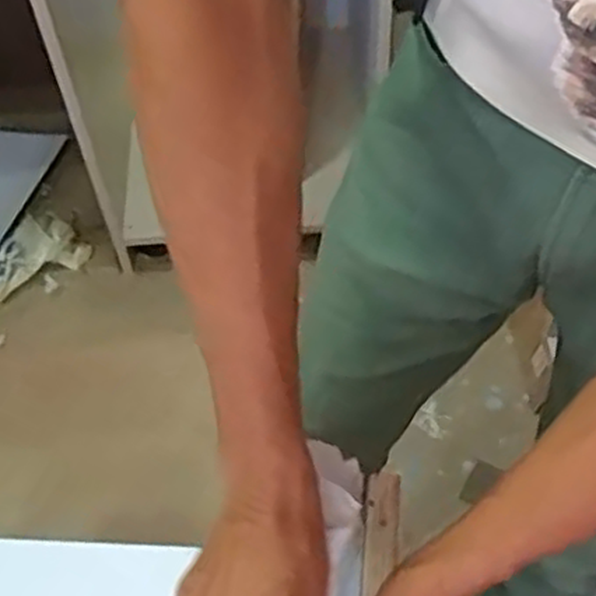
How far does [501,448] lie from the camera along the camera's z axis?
1.344 metres

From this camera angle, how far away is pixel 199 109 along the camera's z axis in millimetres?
351

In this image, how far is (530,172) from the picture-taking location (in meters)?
0.453

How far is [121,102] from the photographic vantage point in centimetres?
169.4

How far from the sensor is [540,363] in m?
1.409

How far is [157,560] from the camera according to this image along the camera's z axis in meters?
0.489

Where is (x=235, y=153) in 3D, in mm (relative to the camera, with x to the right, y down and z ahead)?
(-26, -60, 359)

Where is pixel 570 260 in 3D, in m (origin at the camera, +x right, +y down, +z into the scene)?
(0.159, -0.020, 0.469)

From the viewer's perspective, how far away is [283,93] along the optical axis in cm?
37.3

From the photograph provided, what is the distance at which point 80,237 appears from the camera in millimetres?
1688

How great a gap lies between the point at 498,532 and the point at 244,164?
20.6cm

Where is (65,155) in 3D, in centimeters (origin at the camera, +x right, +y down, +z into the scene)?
(-51.8, -30.4, 186.7)

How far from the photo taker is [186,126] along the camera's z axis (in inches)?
13.89
